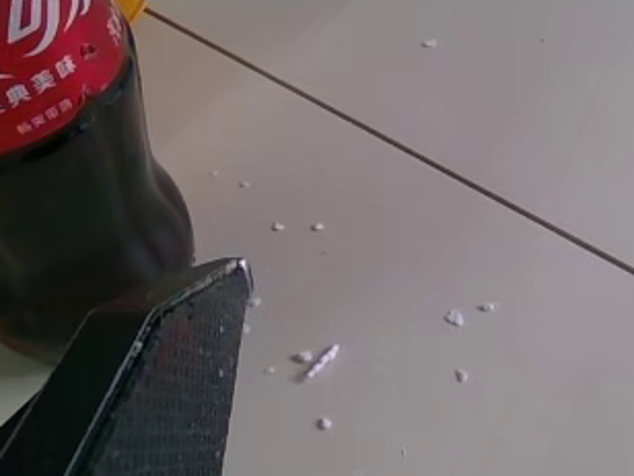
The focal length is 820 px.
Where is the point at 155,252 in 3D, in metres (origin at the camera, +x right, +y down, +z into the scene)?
(-0.040, 0.003, 0.213)

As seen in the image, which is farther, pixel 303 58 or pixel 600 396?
pixel 303 58

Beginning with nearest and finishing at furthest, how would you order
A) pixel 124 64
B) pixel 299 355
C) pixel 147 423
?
pixel 147 423, pixel 124 64, pixel 299 355

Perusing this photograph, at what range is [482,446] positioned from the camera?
197 millimetres

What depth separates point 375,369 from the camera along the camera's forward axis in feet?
0.699

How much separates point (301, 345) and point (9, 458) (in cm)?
15.6

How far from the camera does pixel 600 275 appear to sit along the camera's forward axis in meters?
0.225

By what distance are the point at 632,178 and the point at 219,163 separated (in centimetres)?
12.9

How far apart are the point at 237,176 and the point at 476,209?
74mm

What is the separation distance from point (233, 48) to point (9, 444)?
236mm

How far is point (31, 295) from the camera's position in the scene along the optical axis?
20.1 cm

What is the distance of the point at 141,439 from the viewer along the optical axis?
0.071 m

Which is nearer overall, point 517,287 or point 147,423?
point 147,423

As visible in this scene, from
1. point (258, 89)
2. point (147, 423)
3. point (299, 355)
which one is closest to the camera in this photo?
point (147, 423)

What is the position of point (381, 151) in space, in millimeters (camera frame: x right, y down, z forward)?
(21, -28, 258)

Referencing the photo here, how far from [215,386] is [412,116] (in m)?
0.188

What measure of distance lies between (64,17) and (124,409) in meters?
0.103

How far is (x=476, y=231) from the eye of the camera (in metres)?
0.238

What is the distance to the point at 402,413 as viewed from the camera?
0.205 meters

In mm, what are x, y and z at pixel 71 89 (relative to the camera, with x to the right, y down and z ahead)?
(-46, -28, 159)

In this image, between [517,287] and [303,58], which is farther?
[303,58]

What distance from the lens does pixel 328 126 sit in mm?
265

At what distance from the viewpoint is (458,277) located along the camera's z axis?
22.9 centimetres
